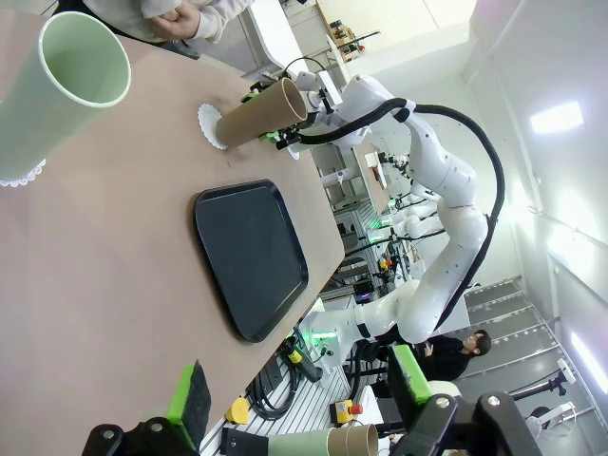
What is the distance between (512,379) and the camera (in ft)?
9.31

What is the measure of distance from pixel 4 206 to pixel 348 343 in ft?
3.28

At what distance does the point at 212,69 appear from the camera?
68.6cm

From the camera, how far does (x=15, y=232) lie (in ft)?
0.79

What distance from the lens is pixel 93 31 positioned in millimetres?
203

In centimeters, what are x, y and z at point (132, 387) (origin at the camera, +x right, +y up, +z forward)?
(-18.0, -16.4, 31.5)

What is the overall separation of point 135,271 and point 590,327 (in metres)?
4.04

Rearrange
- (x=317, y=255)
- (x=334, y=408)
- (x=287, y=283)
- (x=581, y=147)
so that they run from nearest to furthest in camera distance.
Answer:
(x=287, y=283)
(x=317, y=255)
(x=334, y=408)
(x=581, y=147)

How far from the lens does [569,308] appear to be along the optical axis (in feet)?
9.99

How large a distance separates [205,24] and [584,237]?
355.9 centimetres

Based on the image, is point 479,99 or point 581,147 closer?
point 581,147

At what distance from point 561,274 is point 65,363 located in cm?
437.8

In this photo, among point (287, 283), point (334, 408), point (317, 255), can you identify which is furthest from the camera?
point (334, 408)

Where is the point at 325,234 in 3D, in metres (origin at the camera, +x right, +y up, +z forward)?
(0.081, 0.002, 1.073)

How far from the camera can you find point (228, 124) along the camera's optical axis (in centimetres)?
61.0

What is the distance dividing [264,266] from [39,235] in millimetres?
444

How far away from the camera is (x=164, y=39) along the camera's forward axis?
611mm

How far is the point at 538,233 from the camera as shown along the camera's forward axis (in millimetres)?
3547

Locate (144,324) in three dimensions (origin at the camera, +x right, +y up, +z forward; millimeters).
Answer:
(-179, -104, 362)

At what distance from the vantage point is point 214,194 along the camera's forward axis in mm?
561

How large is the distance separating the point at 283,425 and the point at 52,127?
831 mm

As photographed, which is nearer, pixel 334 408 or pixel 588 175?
pixel 334 408

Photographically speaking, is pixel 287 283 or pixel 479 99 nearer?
pixel 287 283
